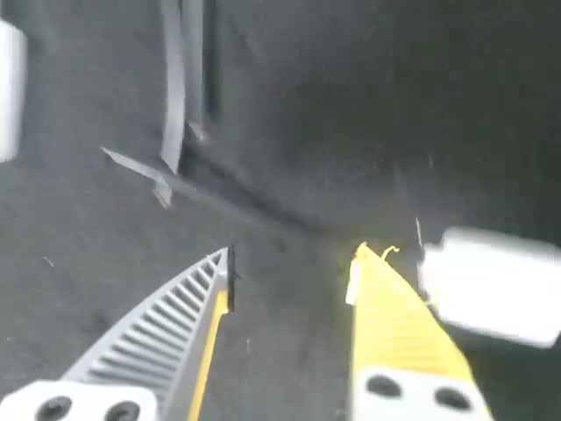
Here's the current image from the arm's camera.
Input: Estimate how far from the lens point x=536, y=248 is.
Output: 0.161 m
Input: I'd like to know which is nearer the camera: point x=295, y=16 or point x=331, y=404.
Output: point x=295, y=16
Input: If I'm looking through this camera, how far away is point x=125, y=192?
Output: 0.160 m
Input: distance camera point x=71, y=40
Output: 0.145 m
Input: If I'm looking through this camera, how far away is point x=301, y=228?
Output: 0.162 m
